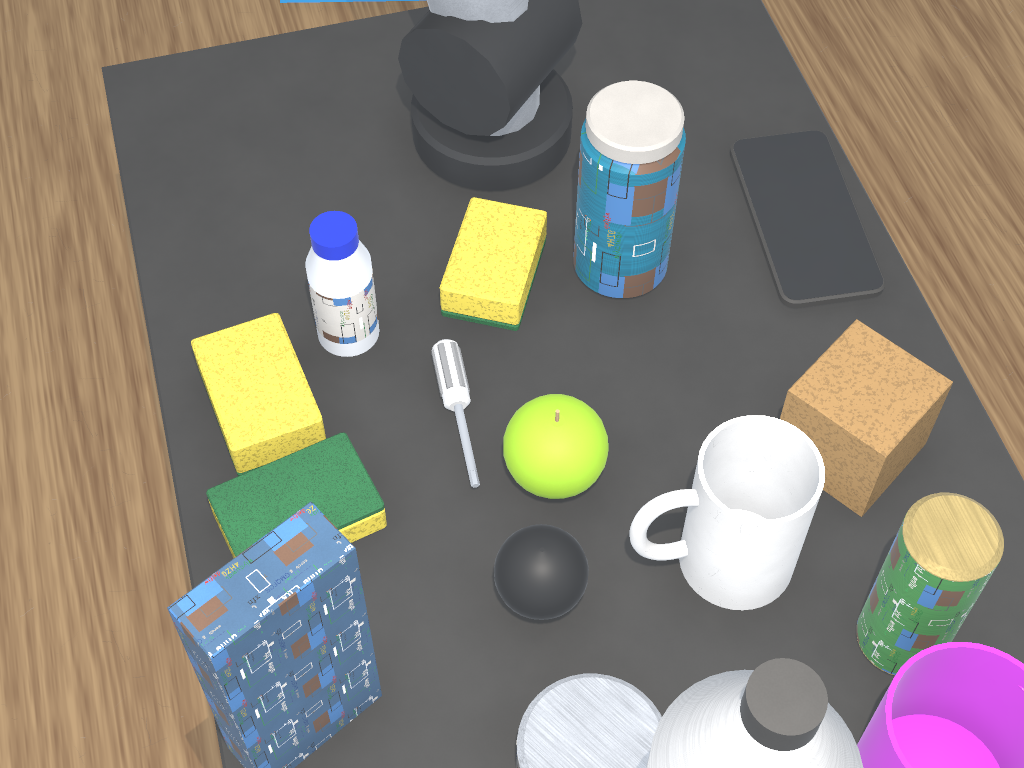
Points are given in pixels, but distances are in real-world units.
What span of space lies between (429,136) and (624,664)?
417 millimetres

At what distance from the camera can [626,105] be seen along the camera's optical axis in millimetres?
929

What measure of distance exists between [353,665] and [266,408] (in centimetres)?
20.2

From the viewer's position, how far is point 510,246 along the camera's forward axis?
1.019 meters

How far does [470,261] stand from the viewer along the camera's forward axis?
39.82 inches

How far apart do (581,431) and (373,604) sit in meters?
0.165

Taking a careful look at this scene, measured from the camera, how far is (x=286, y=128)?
112.5cm

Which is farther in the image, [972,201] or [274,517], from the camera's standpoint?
[972,201]

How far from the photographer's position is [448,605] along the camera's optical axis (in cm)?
90.2

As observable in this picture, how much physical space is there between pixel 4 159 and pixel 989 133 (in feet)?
4.449

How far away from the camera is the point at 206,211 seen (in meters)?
1.078

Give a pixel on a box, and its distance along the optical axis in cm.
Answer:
[282, 642], 72.6 cm

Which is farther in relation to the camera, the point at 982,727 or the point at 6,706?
the point at 6,706

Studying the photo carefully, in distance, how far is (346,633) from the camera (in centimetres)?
77.4

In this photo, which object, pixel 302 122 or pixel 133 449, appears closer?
pixel 302 122

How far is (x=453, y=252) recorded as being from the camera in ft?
3.335

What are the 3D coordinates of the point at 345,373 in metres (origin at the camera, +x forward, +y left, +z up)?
(0.998, 0.112, 0.007)

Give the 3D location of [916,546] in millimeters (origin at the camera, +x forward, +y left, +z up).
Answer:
(776, -212, -85)
